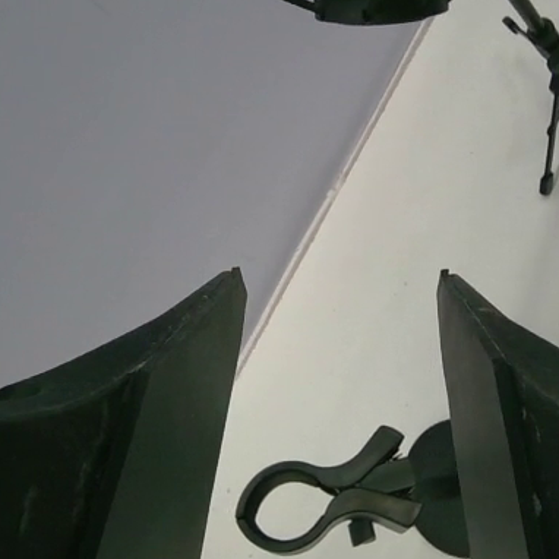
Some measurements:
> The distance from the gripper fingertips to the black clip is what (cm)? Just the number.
20.3
